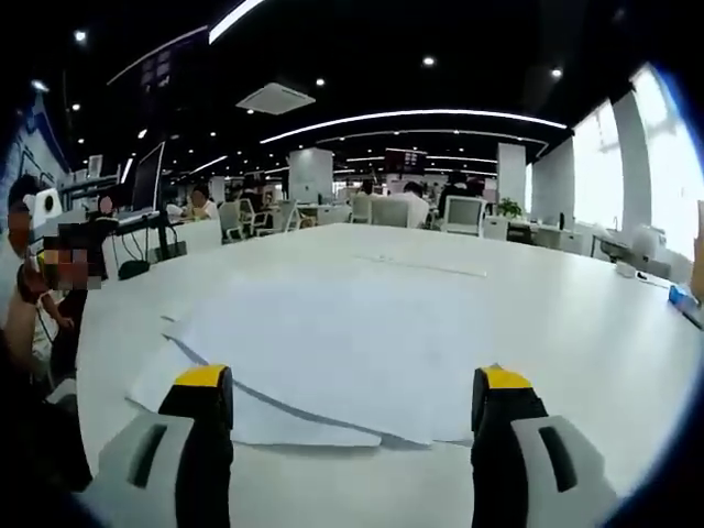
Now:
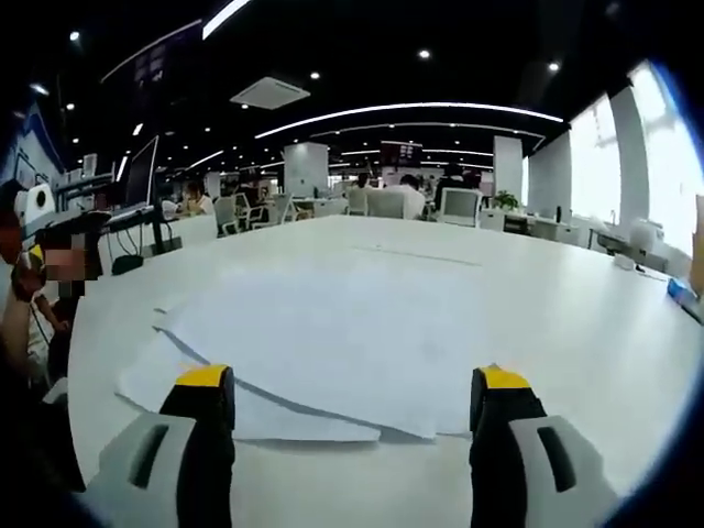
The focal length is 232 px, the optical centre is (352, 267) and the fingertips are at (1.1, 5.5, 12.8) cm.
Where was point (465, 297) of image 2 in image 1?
[467, 308]
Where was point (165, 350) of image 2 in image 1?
[173, 358]
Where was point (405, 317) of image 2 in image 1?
[407, 327]
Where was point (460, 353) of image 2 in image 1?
[460, 362]
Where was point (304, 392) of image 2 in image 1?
[308, 399]
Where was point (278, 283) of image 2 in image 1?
[283, 292]
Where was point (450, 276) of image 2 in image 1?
[452, 287]
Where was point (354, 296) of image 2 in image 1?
[357, 306]
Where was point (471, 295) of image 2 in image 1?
[472, 305]
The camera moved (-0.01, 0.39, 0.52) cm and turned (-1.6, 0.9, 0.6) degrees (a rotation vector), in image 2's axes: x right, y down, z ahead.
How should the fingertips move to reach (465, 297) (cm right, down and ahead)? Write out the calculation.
Same point in image 1: (467, 308)
Lens distortion: small
Without the rotation = (467, 308) rotated by (1.6, -0.9, -0.6) degrees = (462, 300)
Shift in x = 462 - 465 = -3 px, too small to triangulate
Estimated depth ≈ 27.5 cm
Right of the camera ≈ 14.8 cm
Down from the camera ≈ 3.9 cm
Offset = (right, down, depth) - fingertips = (14.8, 3.9, 27.5) - (1.1, 5.5, 12.8) = (13.7, -1.6, 14.7) cm
Would closing now pinch that exact spot? no
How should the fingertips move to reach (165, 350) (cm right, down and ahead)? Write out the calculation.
Same point in image 1: (173, 358)
Lens distortion: too large to triangulate
Estimated depth ≈ 15.4 cm
Right of the camera ≈ -17.5 cm
Down from the camera ≈ 7.8 cm
Offset = (right, down, depth) - fingertips = (-17.5, 7.8, 15.4) - (1.1, 5.5, 12.8) = (-18.6, 2.3, 2.6) cm
Would closing now pinch that exact spot? no
